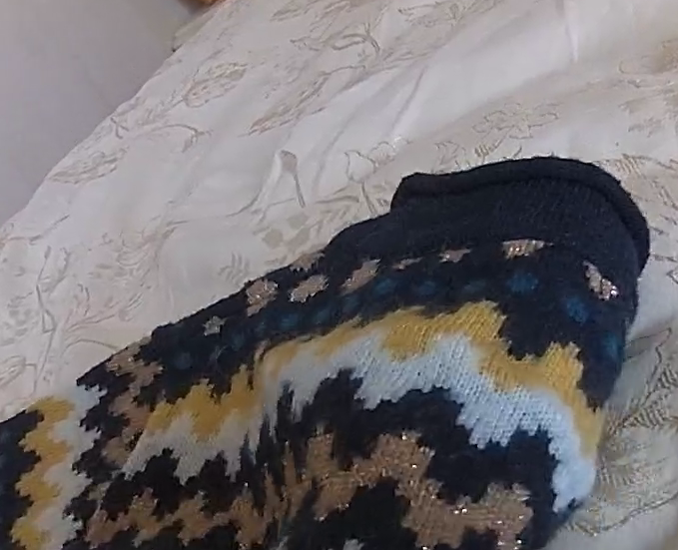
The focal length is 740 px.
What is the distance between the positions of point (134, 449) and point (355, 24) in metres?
0.39

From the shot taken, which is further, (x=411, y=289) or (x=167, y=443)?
(x=167, y=443)

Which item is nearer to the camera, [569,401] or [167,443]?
[569,401]

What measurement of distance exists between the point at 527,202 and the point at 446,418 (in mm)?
52

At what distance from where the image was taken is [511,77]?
0.30 metres

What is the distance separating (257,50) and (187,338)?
1.608 feet

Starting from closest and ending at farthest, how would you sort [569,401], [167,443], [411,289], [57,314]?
[569,401] < [411,289] < [167,443] < [57,314]

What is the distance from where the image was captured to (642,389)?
0.514 feet

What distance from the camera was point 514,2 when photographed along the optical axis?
1.158 ft

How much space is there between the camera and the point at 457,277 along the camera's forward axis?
5.80 inches

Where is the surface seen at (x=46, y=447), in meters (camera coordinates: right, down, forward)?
(-0.094, 0.052, 0.221)

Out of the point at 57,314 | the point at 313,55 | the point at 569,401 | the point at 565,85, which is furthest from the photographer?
the point at 313,55

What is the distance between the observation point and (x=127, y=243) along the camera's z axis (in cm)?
46.9

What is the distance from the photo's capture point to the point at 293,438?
140 millimetres

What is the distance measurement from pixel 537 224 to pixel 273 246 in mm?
148

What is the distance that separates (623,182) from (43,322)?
1.305 ft

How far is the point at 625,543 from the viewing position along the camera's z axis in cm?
13.5

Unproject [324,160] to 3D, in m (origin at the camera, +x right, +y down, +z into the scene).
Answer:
(-0.007, -0.051, 0.329)

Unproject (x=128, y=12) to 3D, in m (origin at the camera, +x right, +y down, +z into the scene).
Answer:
(-0.486, -0.624, 1.623)

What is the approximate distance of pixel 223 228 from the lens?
332mm

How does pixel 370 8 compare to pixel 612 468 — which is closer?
pixel 612 468

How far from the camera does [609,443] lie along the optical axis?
0.15 m

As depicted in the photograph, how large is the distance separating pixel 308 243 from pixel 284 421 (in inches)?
5.22
